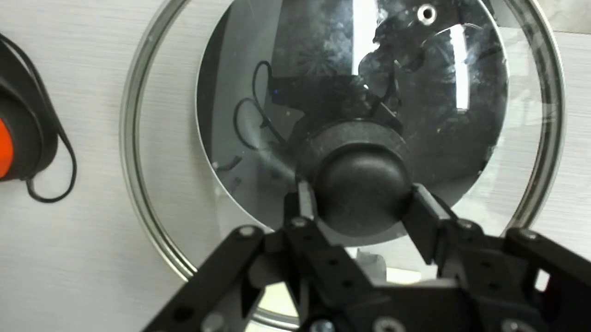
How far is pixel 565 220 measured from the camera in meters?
0.39

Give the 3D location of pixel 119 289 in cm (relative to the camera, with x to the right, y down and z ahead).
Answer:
(-26.0, 17.9, 49.6)

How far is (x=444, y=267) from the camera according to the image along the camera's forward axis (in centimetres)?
11.6

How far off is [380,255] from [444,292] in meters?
0.34

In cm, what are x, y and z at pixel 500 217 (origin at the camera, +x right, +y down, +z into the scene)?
(23.8, 5.9, 39.7)

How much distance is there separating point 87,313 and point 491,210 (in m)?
0.59

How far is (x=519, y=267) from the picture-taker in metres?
0.12

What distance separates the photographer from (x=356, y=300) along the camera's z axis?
0.269ft

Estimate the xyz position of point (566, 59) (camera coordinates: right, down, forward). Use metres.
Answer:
(0.266, -0.107, 0.336)

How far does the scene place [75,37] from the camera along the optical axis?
38.3 cm

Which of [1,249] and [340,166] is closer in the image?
[340,166]

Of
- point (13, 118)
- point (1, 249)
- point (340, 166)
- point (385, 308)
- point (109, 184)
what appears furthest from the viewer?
point (1, 249)

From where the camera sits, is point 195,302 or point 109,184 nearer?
point 195,302

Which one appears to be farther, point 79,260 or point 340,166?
point 79,260

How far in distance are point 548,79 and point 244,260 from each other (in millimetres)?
196

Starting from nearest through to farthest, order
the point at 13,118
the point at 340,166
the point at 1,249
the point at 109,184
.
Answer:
the point at 340,166
the point at 13,118
the point at 109,184
the point at 1,249

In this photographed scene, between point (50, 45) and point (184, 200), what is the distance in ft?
0.77

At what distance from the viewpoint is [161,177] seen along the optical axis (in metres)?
0.43

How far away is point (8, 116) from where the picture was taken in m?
0.38

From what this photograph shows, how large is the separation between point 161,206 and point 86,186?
0.340ft

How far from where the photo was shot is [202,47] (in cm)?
37.1

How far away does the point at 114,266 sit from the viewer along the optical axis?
483mm

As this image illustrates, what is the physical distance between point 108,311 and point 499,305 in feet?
1.89
